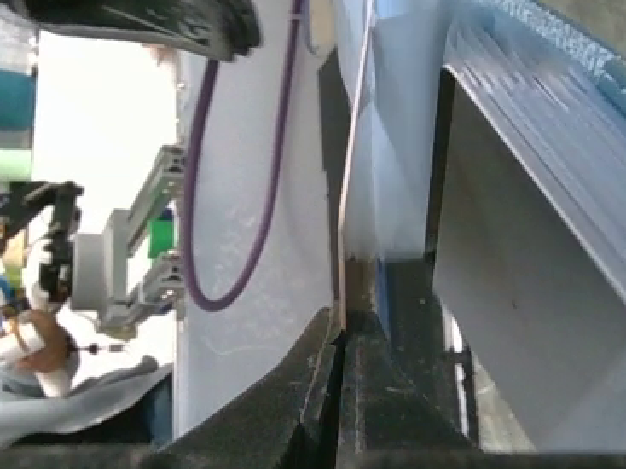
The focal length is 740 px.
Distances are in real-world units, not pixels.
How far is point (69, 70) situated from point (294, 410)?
8.525 feet

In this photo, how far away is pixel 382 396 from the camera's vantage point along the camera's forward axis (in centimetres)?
9.5

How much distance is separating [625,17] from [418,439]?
0.188 m

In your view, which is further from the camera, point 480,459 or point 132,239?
point 132,239

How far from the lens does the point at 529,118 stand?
0.106m

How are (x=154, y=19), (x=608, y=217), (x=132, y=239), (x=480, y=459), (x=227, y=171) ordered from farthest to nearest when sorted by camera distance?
(x=132, y=239), (x=227, y=171), (x=154, y=19), (x=608, y=217), (x=480, y=459)

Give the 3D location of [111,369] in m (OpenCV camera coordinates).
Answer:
(-0.326, 0.220, 1.241)

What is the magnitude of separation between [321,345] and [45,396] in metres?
1.124

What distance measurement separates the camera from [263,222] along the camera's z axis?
20.35 inches

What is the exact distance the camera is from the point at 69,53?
2.505m

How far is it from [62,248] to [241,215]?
536 mm

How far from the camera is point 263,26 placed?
0.537 metres

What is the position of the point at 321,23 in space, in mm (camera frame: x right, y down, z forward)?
(6, -129, 453)

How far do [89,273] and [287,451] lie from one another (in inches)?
39.39

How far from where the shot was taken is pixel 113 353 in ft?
4.104

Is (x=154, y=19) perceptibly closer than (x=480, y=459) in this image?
No

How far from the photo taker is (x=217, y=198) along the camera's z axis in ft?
2.229

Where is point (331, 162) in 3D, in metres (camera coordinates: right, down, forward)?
(0.012, -0.041, 0.424)

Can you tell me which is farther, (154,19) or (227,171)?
(227,171)

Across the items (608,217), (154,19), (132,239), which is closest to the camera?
(608,217)

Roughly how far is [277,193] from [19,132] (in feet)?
7.924

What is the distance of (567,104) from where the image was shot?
0.105m

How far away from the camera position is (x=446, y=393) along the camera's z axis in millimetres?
303
